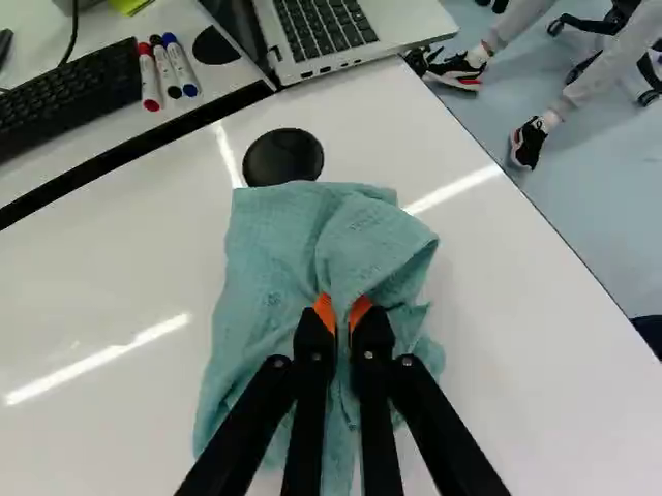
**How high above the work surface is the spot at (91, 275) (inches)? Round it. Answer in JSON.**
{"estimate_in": 0}

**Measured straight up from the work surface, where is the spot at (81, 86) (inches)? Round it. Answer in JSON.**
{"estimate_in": 1}

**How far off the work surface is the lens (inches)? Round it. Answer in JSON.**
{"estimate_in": 9}

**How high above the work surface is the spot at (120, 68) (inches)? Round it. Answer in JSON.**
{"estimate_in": 1}

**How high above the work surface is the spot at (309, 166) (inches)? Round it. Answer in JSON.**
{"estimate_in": 0}

